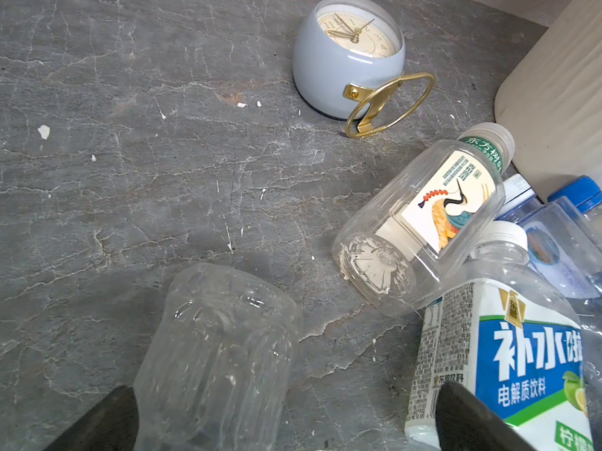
1. A gripper sweeps horizontally across the image from the left edge to the right edge. Which does it pass first, the alarm clock at <348, 52> or the blue label at <530, 357>?
[a] the blue label
[b] the alarm clock
[b] the alarm clock
2. Which side of the bottle at <402, 245> is the inner side, facing the blue label at <530, 357>, in the image, left or right?
[a] left
[b] right
[b] right
3. A helper must lay a rope straight from the camera to one object. Which requires the shortest rope, the alarm clock at <348, 52> or the blue label at <530, 357>?
[a] the blue label
[b] the alarm clock
[a] the blue label
4. Is a small leftward camera yaw a good way to centre the bottle at <402, 245>?
[a] no
[b] yes
[a] no
5. Suppose a person claims the alarm clock at <348, 52> is farther from the lens than the blue label at <530, 357>. Is that person wrong or right?
[a] wrong
[b] right
[b] right
6. Working up from the photo's lower edge, would the bottle at <402, 245> be met later than the alarm clock at <348, 52>?
[a] yes
[b] no
[b] no
